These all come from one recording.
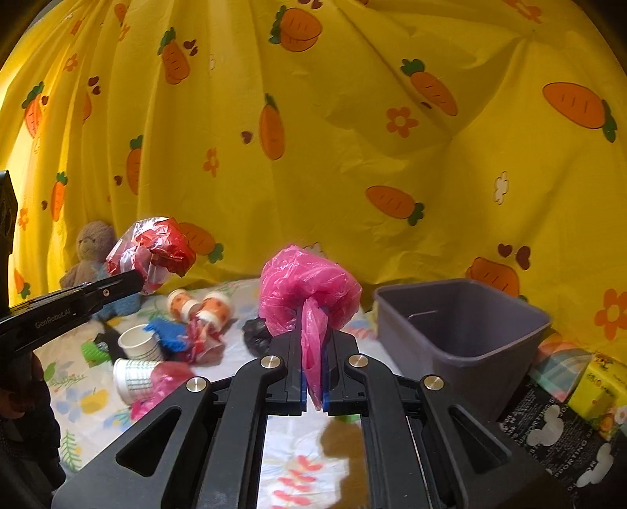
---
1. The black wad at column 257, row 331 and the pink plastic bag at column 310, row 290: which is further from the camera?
The black wad
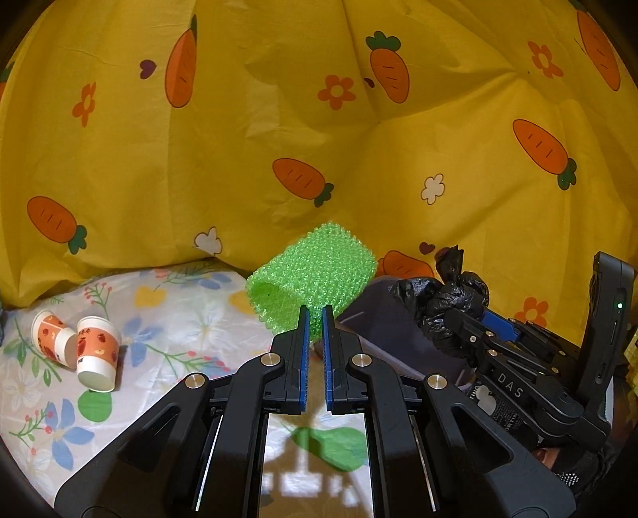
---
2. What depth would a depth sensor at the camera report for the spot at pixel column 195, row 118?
30.8 cm
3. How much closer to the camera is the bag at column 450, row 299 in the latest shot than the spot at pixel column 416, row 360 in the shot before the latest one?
6.1 cm
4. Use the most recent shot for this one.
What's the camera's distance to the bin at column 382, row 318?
47.4 cm
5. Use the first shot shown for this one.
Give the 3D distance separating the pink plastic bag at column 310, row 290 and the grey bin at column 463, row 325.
44.5 cm
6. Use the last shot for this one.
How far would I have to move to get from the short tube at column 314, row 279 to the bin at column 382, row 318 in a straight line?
38.6 cm
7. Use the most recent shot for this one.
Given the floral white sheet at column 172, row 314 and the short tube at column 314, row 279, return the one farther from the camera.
The floral white sheet
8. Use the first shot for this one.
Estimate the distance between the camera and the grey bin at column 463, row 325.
41.1 cm
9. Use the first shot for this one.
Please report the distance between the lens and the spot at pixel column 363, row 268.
63.8 cm
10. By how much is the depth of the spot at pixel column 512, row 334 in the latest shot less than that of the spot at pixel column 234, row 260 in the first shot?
50.9 cm
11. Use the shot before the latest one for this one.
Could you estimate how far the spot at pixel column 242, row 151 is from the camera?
50.3 cm
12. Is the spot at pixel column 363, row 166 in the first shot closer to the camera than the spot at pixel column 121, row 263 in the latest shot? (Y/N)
N
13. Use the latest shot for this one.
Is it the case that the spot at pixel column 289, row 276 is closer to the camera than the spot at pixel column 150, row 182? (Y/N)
Y
